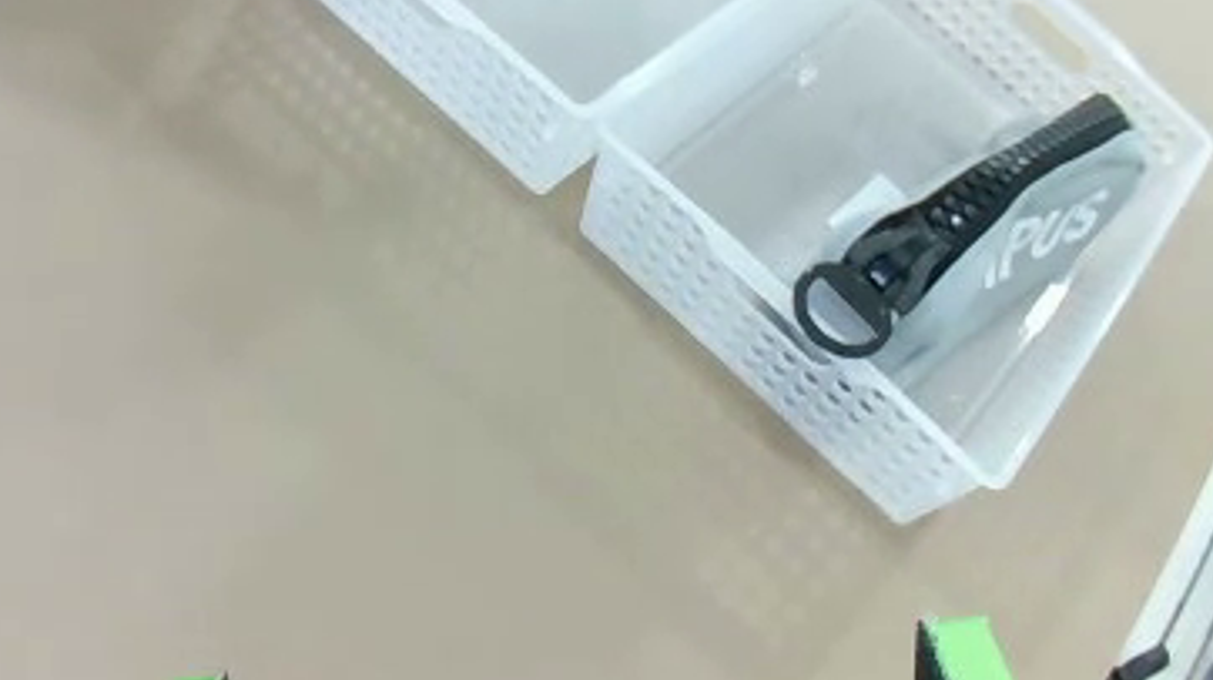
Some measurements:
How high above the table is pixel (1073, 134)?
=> 9.7 cm.
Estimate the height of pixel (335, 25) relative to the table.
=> 0.0 cm.
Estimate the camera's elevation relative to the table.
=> 43.0 cm.
